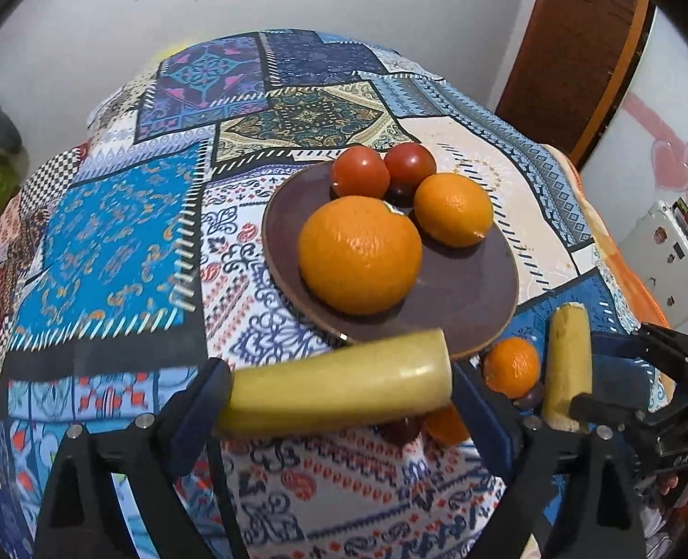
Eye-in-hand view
Depth of the spot at pixel column 487, row 447 from the viewer? A rough figure will do. Answer in a sentence.
Measured from the camera, the spot at pixel column 487, row 447 is 7 centimetres away.
Measured from the camera, is the spot at pixel column 212, row 165 farther than the spot at pixel column 367, row 173?
Yes.
Distance of the spot at pixel column 314, row 453 from the lens? A rough figure will do. Answer in a sentence.
The camera is separated from the spot at pixel column 314, row 453 by 12 centimetres.
Less than 21 centimetres from the camera: is that where the spot at pixel column 263, row 477 is?
Yes.
Depth to the spot at pixel column 158, row 222, please. A rough figure will do. Answer in a sentence.
From the viewpoint of this photo, the spot at pixel column 158, row 222 is 19 centimetres away.
distance from camera to the spot at pixel column 132, row 310? A rough figure will do. Answer in a sentence.
From the lens, the spot at pixel column 132, row 310 is about 15 centimetres away.
